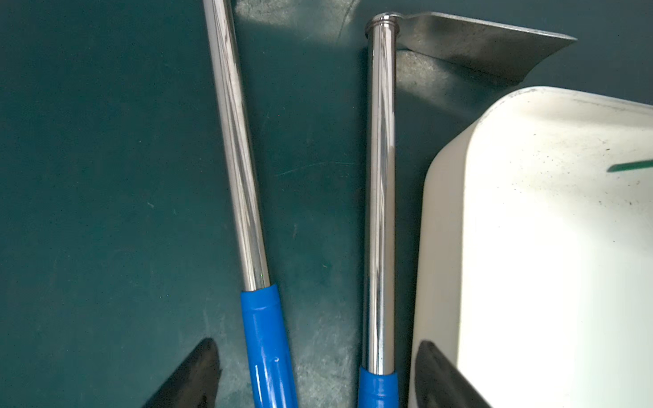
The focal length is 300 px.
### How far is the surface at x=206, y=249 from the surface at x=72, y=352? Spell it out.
Eleven centimetres

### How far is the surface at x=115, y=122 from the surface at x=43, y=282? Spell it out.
Twelve centimetres

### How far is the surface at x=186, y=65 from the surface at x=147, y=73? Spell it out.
Three centimetres

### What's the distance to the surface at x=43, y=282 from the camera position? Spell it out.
Twenty centimetres

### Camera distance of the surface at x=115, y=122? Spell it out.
Twenty-two centimetres

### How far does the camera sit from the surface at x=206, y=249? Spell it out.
Twenty-two centimetres

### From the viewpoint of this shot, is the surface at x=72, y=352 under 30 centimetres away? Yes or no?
Yes

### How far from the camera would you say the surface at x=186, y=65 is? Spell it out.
Twenty-three centimetres

